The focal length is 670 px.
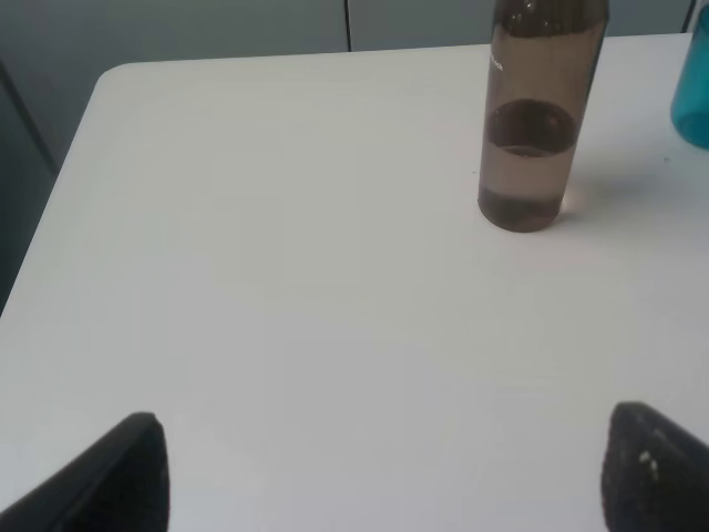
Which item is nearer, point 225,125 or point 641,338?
point 641,338

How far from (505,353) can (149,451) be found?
0.953 feet

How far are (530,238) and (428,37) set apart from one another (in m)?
0.414

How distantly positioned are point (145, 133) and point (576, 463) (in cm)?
38.9

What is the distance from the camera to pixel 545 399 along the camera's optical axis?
346mm

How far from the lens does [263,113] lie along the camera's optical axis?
0.537m

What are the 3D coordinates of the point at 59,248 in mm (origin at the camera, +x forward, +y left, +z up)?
(445, 193, 9)

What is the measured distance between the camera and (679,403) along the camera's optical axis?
34.1cm

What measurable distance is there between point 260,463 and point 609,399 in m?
0.178

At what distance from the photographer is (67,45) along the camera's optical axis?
78.9 centimetres

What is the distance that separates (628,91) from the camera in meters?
0.526

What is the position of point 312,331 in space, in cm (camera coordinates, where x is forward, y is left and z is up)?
(38.5, 2.3, -4.0)

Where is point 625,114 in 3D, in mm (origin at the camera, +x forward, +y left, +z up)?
(507, -203, 110)

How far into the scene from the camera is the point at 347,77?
1.853ft

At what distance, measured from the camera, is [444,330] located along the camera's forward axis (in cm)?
38.0

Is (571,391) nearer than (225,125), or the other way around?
(571,391)

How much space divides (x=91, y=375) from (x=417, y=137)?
27.9cm

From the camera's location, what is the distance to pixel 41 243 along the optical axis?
45.0 cm

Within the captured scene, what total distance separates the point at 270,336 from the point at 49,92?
2.021 feet

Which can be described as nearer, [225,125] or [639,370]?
[639,370]

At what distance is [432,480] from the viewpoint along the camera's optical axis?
0.320 metres
